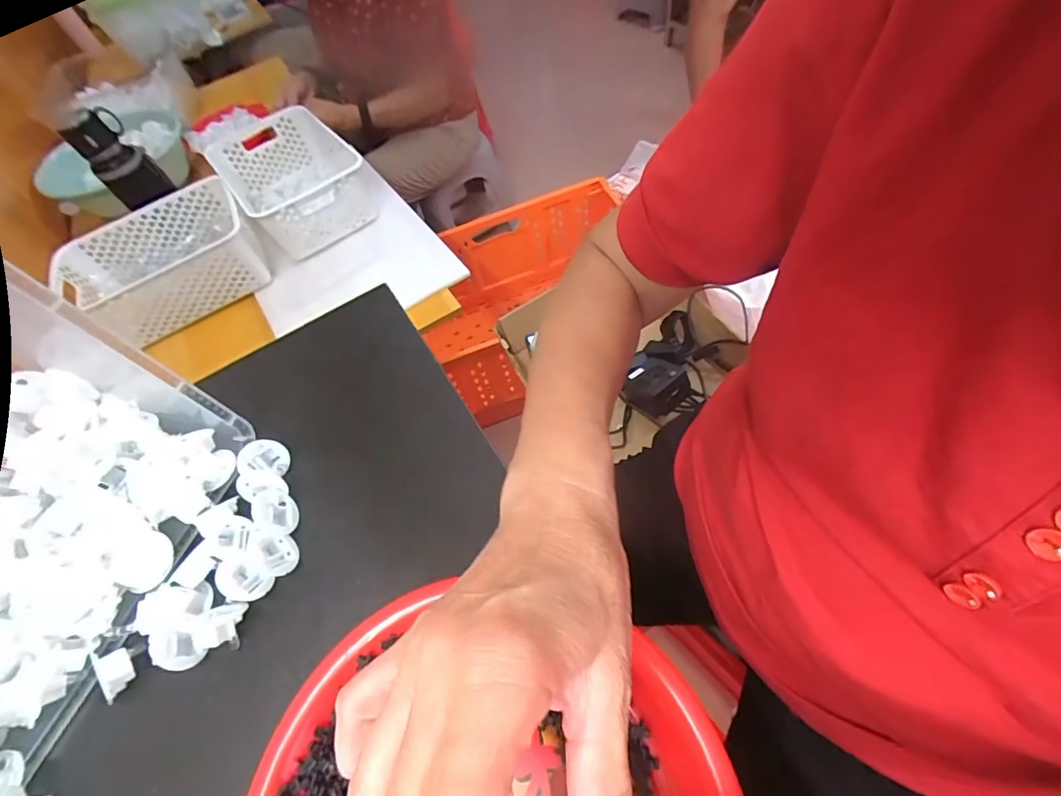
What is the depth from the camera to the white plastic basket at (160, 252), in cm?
84.4
